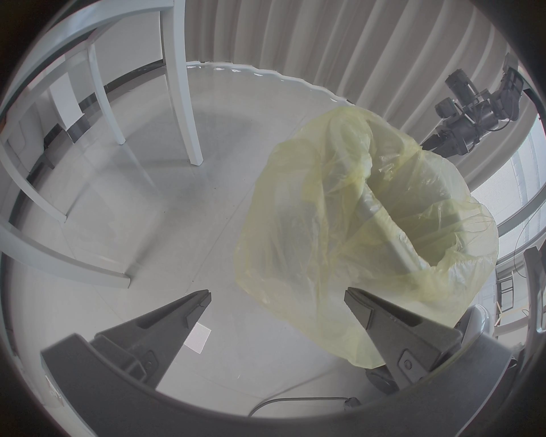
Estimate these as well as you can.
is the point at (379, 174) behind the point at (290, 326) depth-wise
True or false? false
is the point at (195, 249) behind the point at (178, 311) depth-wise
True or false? true
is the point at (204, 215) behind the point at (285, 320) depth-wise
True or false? true
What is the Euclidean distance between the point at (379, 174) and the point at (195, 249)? approx. 353 millimeters
